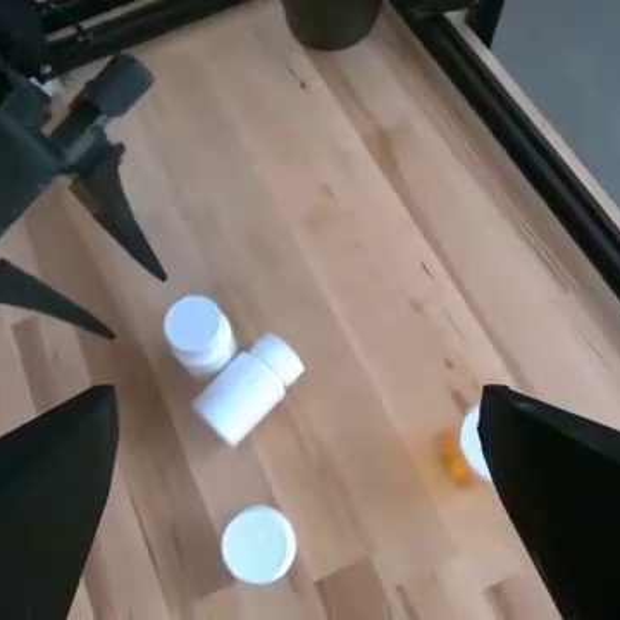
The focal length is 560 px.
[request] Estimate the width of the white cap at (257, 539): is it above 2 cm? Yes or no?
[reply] Yes.
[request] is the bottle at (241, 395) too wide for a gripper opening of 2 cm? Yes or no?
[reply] Yes.
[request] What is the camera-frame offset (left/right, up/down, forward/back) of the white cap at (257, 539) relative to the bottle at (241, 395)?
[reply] Right by 0.9 cm, down by 6.5 cm and back by 6.1 cm.
